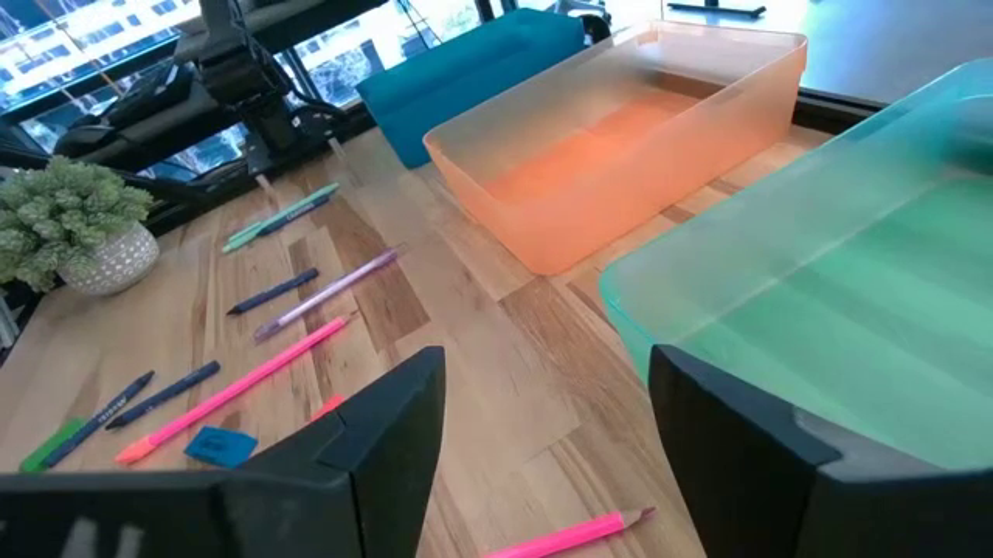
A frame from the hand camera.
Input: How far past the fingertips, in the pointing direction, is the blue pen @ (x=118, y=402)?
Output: The approach depth from the fingertips to the blue pen @ (x=118, y=402) is about 9.5 inches.
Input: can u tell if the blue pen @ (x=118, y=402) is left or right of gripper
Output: The side of the gripper that the blue pen @ (x=118, y=402) is on is the left.
